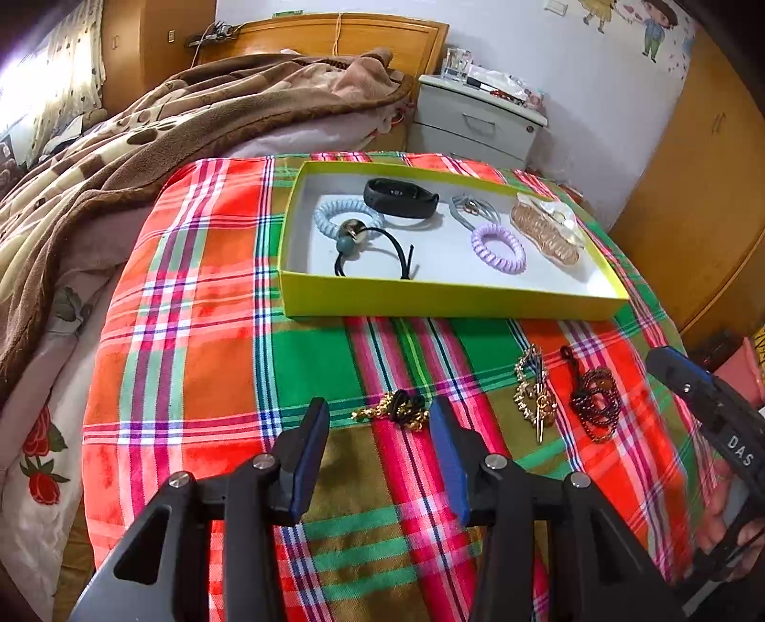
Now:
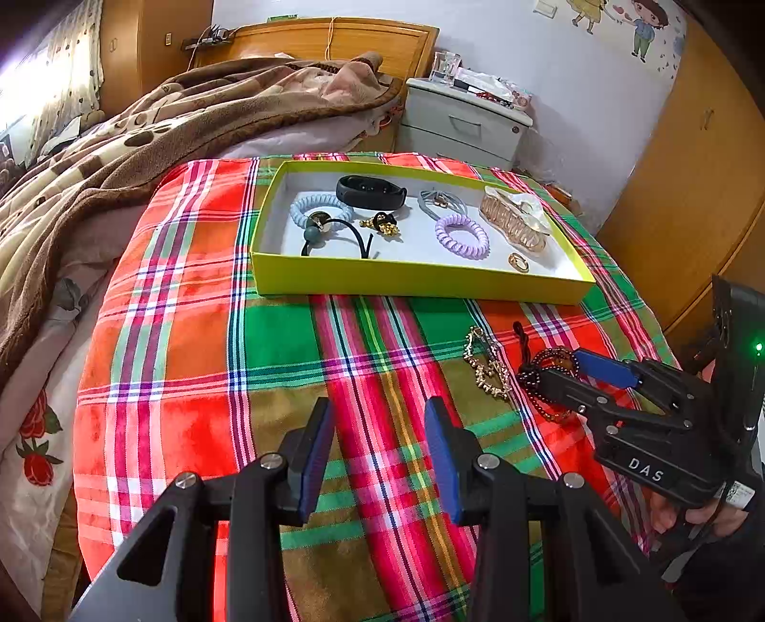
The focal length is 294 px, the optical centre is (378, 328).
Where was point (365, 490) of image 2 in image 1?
[417, 535]
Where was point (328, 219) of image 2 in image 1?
[362, 228]
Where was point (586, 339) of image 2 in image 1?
[619, 357]
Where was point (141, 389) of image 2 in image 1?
[157, 429]
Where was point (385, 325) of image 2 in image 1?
[429, 351]
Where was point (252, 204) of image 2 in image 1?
[269, 208]
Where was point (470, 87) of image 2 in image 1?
[482, 85]
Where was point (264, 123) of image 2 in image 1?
[274, 120]
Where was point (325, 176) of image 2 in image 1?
[350, 179]
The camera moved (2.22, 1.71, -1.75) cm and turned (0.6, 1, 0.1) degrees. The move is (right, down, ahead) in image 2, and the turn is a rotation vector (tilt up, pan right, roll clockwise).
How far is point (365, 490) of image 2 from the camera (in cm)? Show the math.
Match in image 1: (417, 535)
Lens distortion: too large to triangulate
Estimated depth ~ 12.4 cm
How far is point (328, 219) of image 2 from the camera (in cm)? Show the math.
Match in image 1: (362, 228)
Lens distortion: small
Without the rotation = (362, 228) rotated by (-0.6, -1, -0.1) degrees = (357, 231)
Disparity in x = 357 - 328 = 29 px
Pixels from centre = 357 - 378 = -21 px
Depth = (focal length * move right - pixels from centre * move ahead) / disparity = (294 * 2.22 - (-21) * (-1.75)) / 29 = (652.68 - 36.75) / 29 = 615.93 / 29 = 21.2 cm
